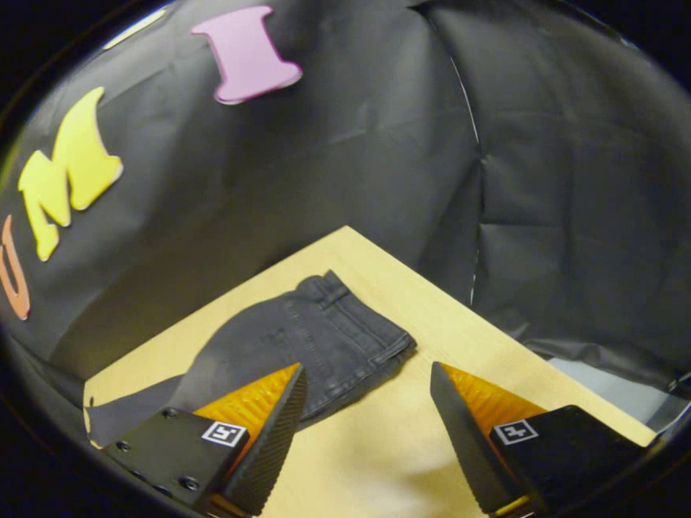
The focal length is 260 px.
[request] What distance separates the jeans at [303, 347] from the camera in meters? No need to be exact. Number only.
[reply] 0.27
[request] What distance separates point [332, 184] from the camera in meters? No need to be exact. Number only.
[reply] 0.50
[request] What distance separates point [176, 330] from the camera in meters? No need to be exact. Number only.
[reply] 0.43
